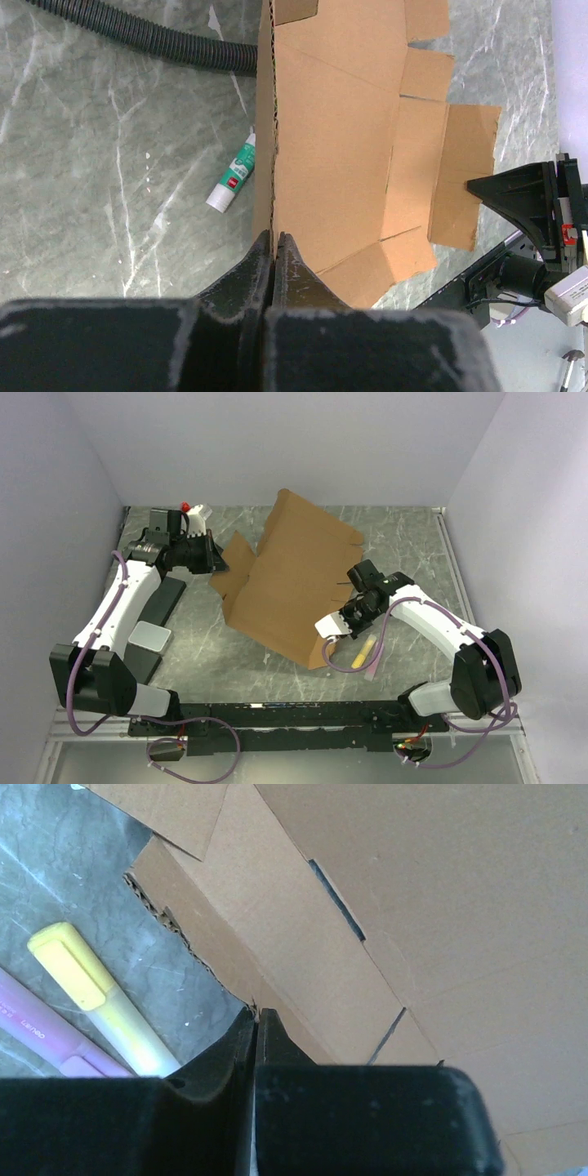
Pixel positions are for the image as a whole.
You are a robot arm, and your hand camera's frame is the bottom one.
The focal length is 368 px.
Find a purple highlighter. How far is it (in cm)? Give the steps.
Pixel: (19, 1019)
Endpoints: (20, 1041), (46, 1005)
Apparent size = √((46 − 20)² + (1041 − 1005)²) = 44 px
Physical size ≈ 2.3 cm
Depth = focal length × physical size ÷ apparent size = 368 × 2.3 ÷ 44 = 19.2 cm
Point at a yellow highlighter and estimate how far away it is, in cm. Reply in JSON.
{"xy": [100, 1003], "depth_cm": 19.3}
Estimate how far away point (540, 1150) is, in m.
0.32
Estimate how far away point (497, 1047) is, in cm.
26.9
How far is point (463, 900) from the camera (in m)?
0.22
